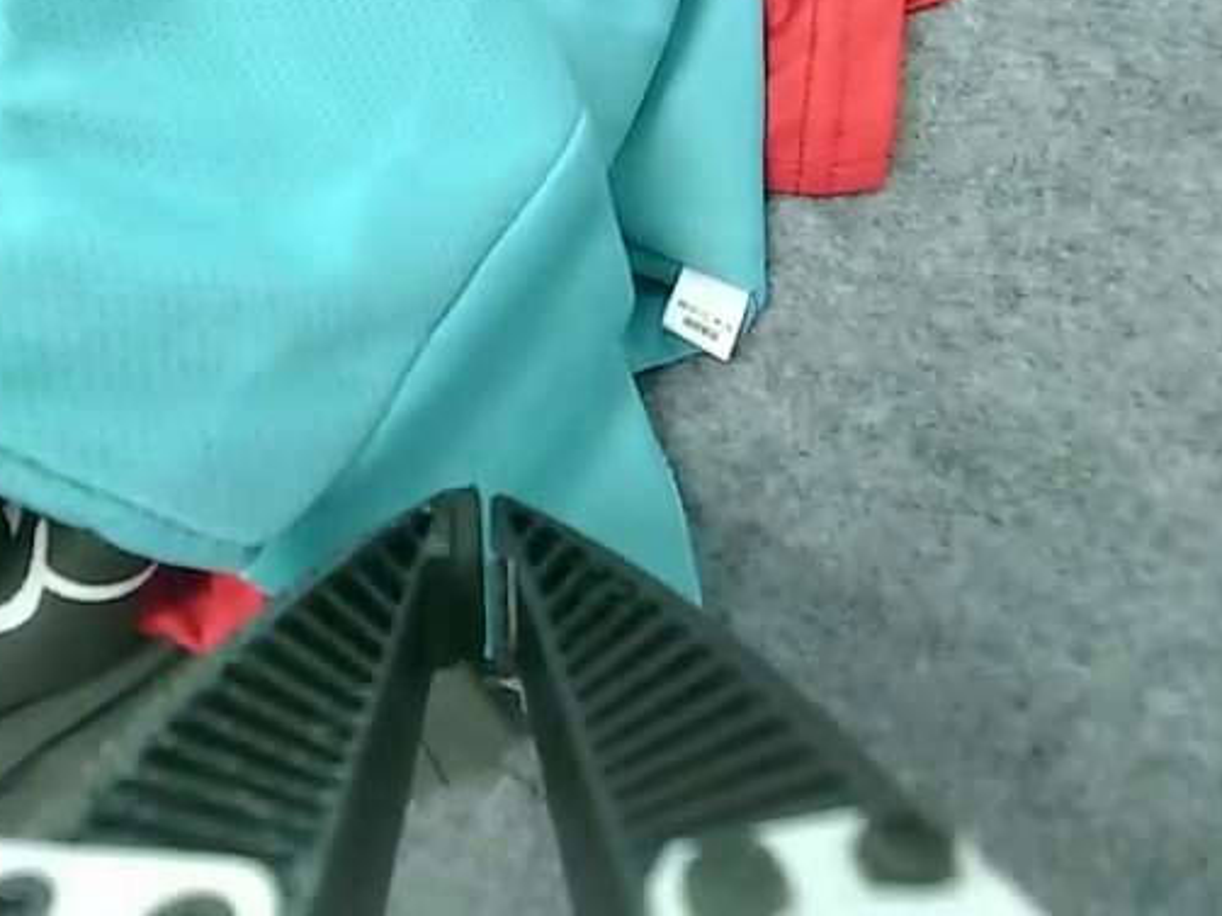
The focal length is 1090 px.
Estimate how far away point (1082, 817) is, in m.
0.179
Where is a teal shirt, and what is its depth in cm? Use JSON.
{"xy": [246, 112], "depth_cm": 12.0}
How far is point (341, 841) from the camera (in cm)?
8.2
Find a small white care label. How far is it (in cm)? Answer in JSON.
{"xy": [705, 309], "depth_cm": 19.3}
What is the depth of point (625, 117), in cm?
18.6
